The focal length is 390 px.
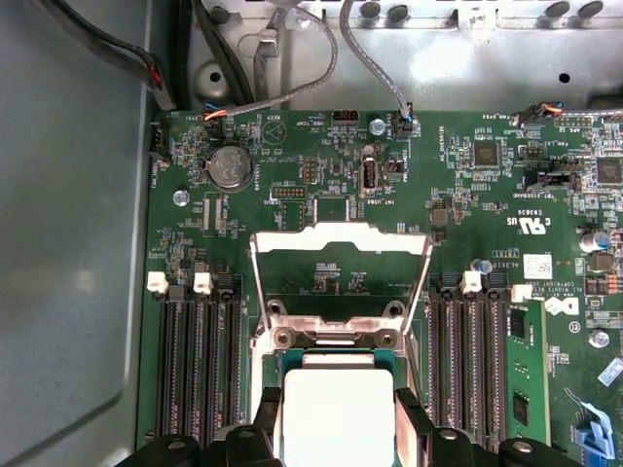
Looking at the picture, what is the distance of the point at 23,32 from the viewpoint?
0.112m

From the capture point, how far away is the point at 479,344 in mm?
172

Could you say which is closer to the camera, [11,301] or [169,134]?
[11,301]

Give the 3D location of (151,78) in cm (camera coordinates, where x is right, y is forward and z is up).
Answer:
(-7.0, 16.5, 6.9)

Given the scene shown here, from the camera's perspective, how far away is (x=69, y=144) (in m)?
0.133

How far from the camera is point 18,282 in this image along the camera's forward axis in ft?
0.363

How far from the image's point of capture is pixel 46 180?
12.2 cm

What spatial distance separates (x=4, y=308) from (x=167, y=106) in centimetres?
11.5

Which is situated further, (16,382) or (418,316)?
(418,316)

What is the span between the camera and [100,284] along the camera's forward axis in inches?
6.02

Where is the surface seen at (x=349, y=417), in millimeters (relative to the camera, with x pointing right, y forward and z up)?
(14, 144, -68)

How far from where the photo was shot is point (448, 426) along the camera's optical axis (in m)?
0.170

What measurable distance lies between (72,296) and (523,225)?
192 mm

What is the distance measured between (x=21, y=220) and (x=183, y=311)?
0.264 ft

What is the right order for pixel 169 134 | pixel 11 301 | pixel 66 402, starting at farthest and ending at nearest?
1. pixel 169 134
2. pixel 66 402
3. pixel 11 301

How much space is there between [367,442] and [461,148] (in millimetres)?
137

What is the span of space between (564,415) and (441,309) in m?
0.073

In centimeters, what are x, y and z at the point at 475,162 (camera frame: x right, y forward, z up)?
(7.8, 18.3, 3.6)

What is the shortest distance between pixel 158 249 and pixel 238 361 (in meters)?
0.065

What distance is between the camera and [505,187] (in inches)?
7.18

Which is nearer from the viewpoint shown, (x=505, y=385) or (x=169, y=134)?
(x=505, y=385)

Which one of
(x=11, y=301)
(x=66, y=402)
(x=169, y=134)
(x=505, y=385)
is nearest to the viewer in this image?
(x=11, y=301)

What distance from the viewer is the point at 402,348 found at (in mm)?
172
